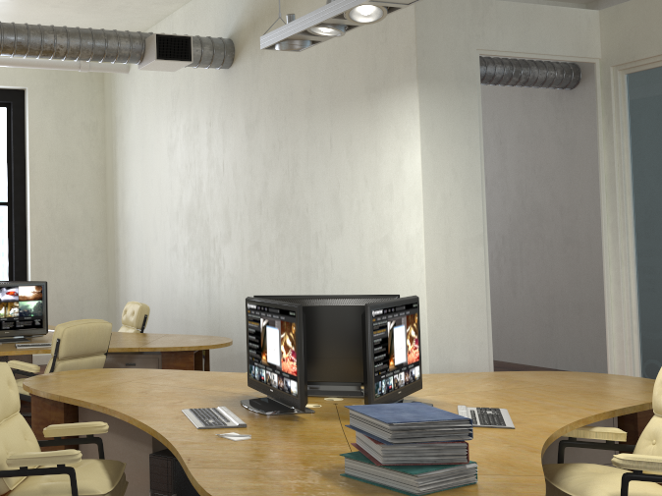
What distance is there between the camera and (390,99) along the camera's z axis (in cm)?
688

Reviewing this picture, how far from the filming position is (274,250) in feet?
27.4

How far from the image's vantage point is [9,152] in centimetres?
1188

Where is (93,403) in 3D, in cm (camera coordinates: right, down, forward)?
(-126, 85, 461)

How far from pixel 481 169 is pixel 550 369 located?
5640 millimetres

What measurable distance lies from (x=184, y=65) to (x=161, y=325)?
3.61 metres

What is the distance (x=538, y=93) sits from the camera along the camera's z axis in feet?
39.6

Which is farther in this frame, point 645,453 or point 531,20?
point 531,20

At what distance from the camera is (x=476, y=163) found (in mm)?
6897

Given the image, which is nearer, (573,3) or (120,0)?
(120,0)

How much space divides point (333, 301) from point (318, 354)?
309 mm

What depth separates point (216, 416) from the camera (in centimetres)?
424

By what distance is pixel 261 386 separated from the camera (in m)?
4.74

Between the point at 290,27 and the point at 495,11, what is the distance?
2.17 m

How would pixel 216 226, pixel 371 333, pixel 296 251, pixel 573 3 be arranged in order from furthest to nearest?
1. pixel 573 3
2. pixel 216 226
3. pixel 296 251
4. pixel 371 333

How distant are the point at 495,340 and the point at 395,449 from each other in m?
9.91

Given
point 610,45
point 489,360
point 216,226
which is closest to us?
point 489,360

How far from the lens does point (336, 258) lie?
24.7 ft

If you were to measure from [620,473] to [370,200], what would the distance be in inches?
126

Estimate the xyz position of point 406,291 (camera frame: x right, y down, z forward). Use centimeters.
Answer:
(53, 32, 679)

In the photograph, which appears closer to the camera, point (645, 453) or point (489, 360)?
point (645, 453)

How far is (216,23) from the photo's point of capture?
9273 millimetres

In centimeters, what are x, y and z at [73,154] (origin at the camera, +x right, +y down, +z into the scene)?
(-364, -134, 1210)
